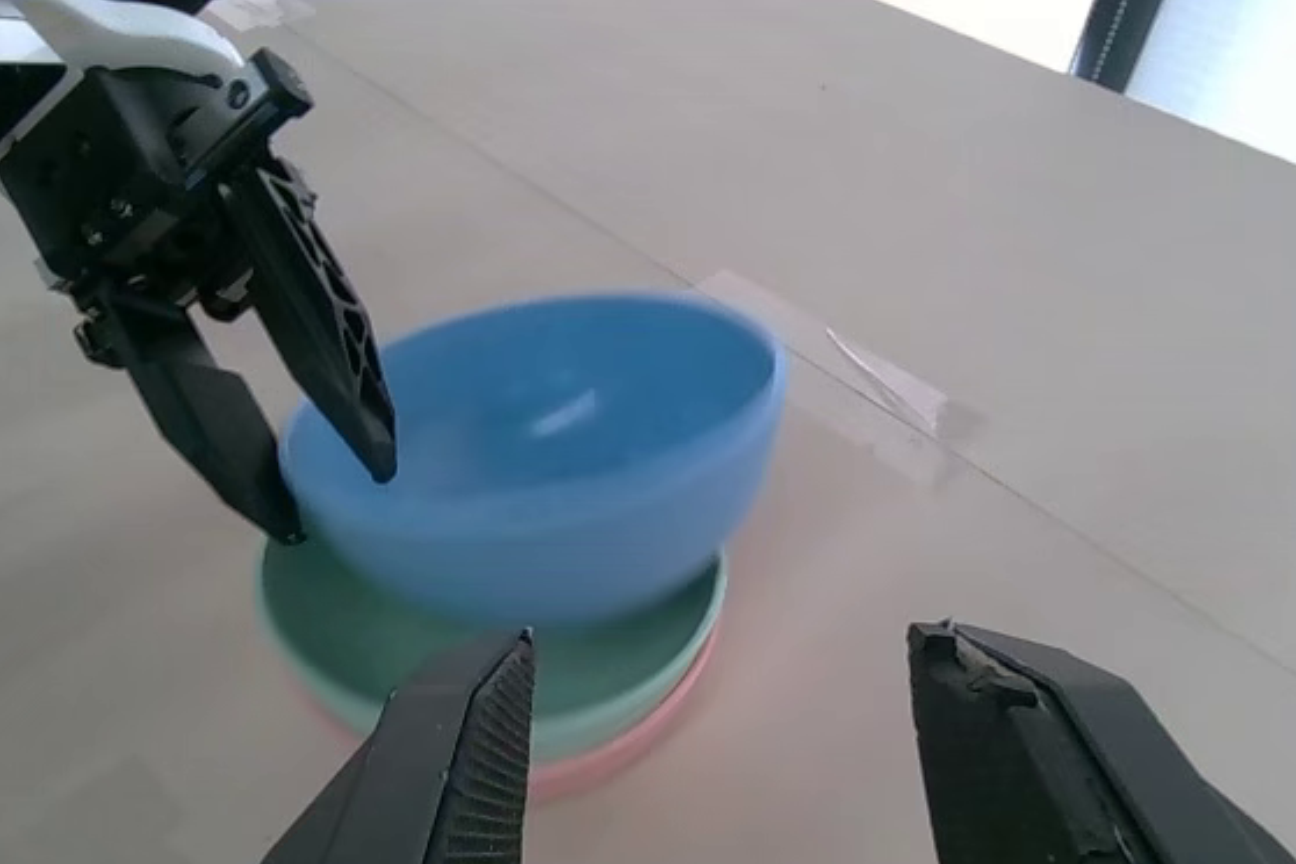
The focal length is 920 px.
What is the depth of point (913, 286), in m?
0.47
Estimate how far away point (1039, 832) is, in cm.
6.7
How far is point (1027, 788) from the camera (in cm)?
6.9
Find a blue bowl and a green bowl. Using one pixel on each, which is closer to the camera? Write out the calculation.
Blue bowl: at (586, 437), depth ≈ 30.4 cm
Green bowl: at (612, 677), depth ≈ 24.9 cm
Depths: 24.9 < 30.4
Closer to the camera: green bowl
